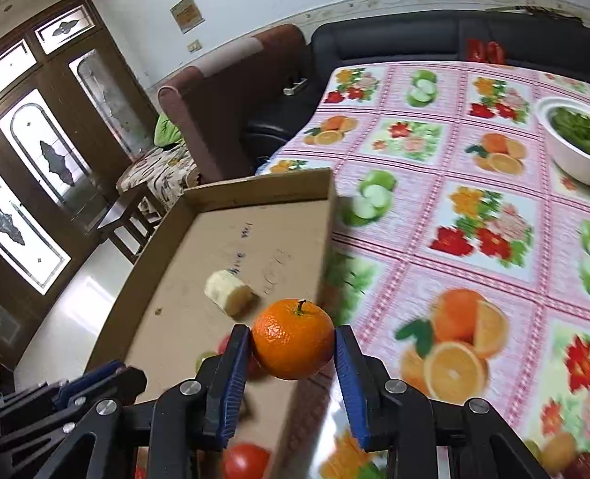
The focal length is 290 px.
Question: How far from the spot at pixel column 287, row 375 is the fruit-print tablecloth located at column 494, row 227? A rough figure will do.
Answer: 22 cm.

Question: The orange tangerine located at column 293, row 339 closer than the fruit-print tablecloth located at column 494, row 227?
Answer: Yes.

Question: how far away is the spot at pixel column 287, row 375 from the camera in this shot
A rough figure will do.
Answer: 11 cm.

Question: How far is the spot at pixel column 80, row 306 located from the orange tangerine located at column 293, row 339? A rough figure will do.
Answer: 265 cm.

Question: Please tell me whether the spot at pixel column 378, row 391 or the spot at pixel column 157, row 69 is farther from the camera.
Answer: The spot at pixel column 157, row 69.

Question: What is the distance between the camera and the spot at pixel column 80, row 306? A rough figure will do.
Answer: 193 cm.

Question: How far is the spot at pixel column 274, row 11 from where the picture was taken? A rough figure will do.
Answer: 147 cm.

Question: If you stretched a string from the spot at pixel column 250, row 143 straight to the spot at pixel column 263, row 349, how long would it be? A rough figure will do.
Answer: 137 cm.

